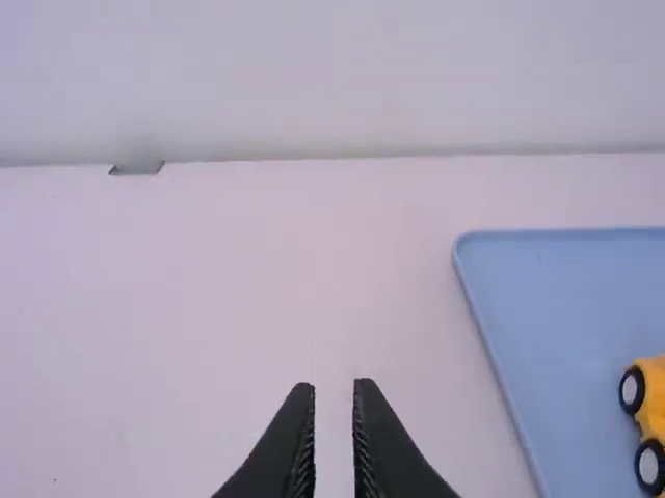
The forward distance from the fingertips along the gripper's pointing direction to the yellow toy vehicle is 120 millimeters.
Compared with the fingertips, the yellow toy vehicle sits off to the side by 189 millimeters to the right.
